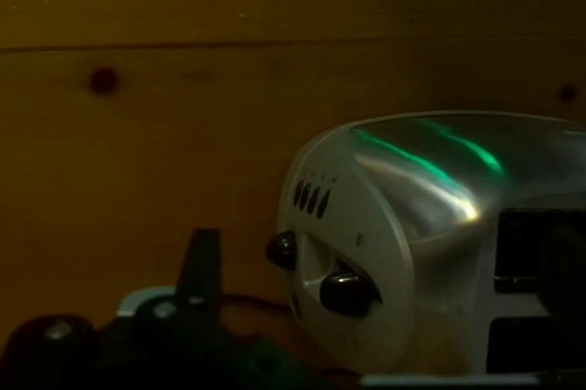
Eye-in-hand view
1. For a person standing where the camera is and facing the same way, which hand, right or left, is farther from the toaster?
left
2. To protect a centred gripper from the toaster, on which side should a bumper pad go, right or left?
right
